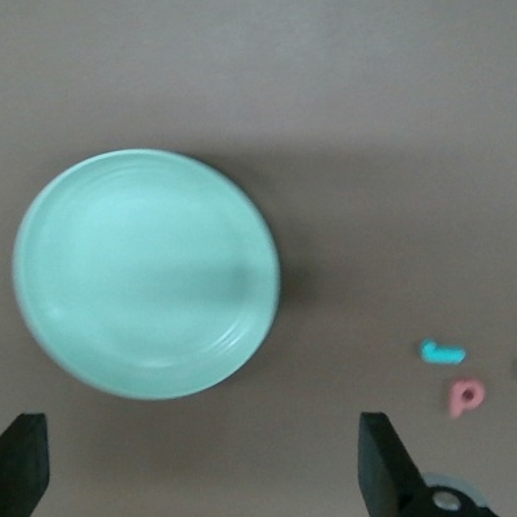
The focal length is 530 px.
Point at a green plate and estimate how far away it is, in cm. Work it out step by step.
Position in the image: (147, 263)
Edges: (14, 274), (278, 274)
Apparent span = 278 - 14 = 264 px
Physical span: about 20.0 cm
Distance = focal length * physical span / apparent span = 530 * 20.0 / 264 = 40.2 cm
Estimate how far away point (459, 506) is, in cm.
10.1
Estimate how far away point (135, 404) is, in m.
0.451
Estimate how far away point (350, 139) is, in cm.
38.7
